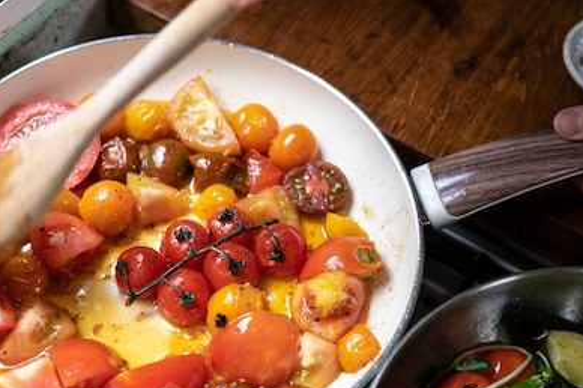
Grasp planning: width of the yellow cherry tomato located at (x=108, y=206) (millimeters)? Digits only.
29
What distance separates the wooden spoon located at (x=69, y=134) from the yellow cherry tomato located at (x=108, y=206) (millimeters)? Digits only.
101
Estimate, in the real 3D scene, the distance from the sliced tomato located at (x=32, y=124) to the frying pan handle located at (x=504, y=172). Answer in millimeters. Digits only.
272
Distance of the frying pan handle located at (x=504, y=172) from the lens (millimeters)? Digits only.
720
